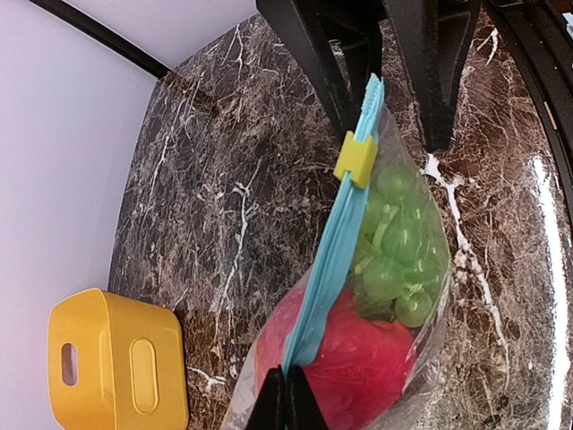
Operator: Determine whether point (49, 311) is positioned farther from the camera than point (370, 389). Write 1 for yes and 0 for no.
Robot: 1
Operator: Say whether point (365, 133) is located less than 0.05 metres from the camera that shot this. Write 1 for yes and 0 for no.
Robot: 0
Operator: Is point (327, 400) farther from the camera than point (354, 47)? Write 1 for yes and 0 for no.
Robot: 0
